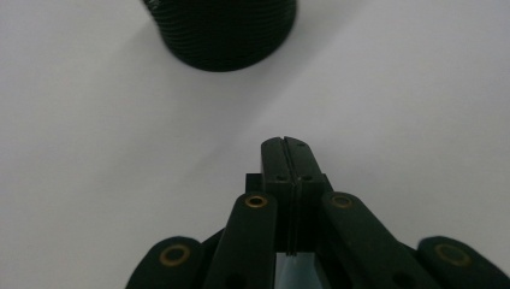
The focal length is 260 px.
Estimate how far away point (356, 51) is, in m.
0.139
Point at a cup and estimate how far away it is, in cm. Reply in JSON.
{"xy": [223, 36], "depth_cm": 12.1}
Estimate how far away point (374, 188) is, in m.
0.119
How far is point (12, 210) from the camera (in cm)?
13.2
